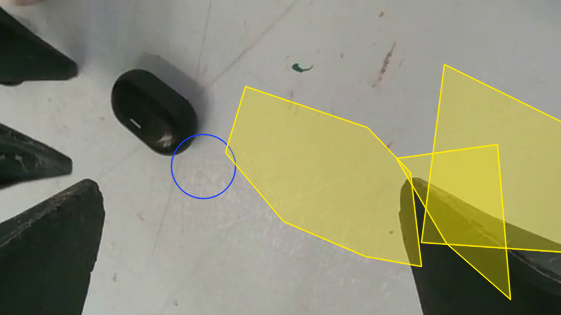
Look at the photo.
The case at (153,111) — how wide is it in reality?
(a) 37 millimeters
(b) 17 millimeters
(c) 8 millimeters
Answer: (a) 37 millimeters
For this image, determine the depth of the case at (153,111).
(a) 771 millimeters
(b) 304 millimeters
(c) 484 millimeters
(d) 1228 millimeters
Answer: (b) 304 millimeters
